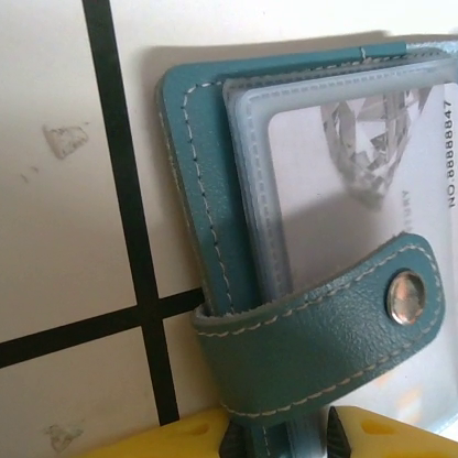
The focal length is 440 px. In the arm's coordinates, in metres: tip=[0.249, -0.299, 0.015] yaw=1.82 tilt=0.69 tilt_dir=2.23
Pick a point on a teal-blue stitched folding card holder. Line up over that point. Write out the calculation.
Teal-blue stitched folding card holder: pixel (205, 220)
Spot straight below the gripper: (286, 425)
Error right in the picture ≈ -0.018 m
Error up in the picture ≈ 0.045 m
Picture right, in the arm's axes = (cos(yaw), sin(yaw)) = (cos(1.82), sin(1.82)) = (-0.247, 0.969)
Picture up, in the arm's axes = (-sin(yaw), cos(yaw)) = (-0.969, -0.247)
Move = error right × picture right + error up × picture up = -0.018 × (-0.247, 0.969) + 0.045 × (-0.969, -0.247) = (-0.039, -0.029) m
New position = tip + move = (0.249, -0.299) + (-0.039, -0.029) = (0.210, -0.328) m
Distance to move = √((-0.039)² + (-0.029)²) = 0.049 m
Lined up before moving (within 0.02 m)? 0.049 ≥ 0.02, so no
